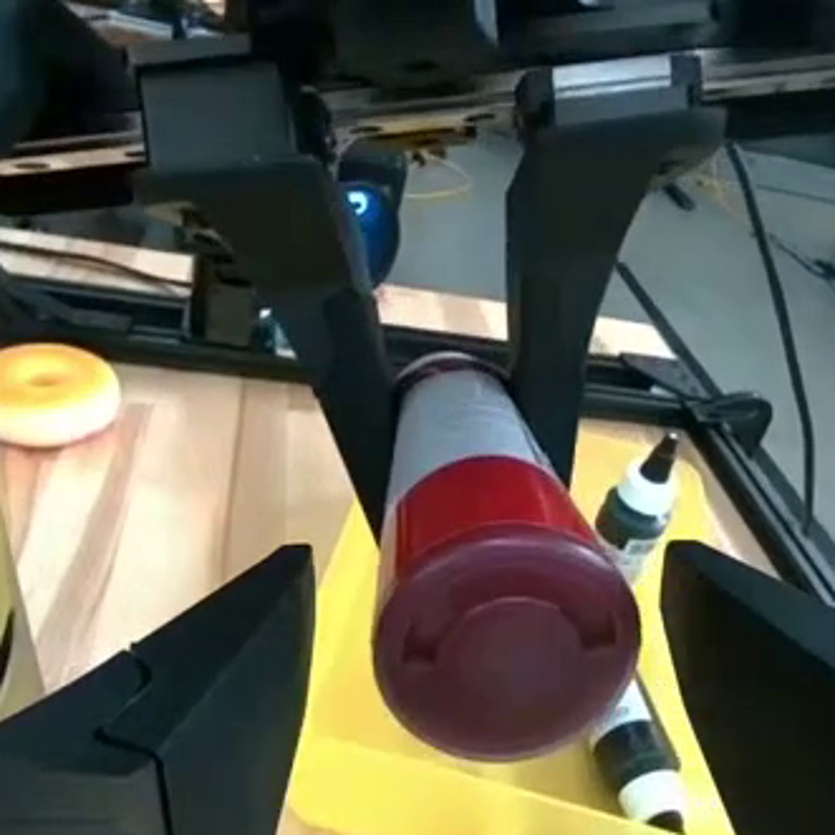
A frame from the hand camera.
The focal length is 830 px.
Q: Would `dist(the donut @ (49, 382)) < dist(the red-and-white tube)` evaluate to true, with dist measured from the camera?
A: no
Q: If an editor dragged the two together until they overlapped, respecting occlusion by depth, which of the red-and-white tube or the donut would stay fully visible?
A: the red-and-white tube
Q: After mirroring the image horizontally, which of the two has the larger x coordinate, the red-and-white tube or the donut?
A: the donut
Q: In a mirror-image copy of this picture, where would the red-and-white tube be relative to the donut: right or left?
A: left
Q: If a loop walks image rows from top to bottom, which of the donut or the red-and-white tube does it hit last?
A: the red-and-white tube
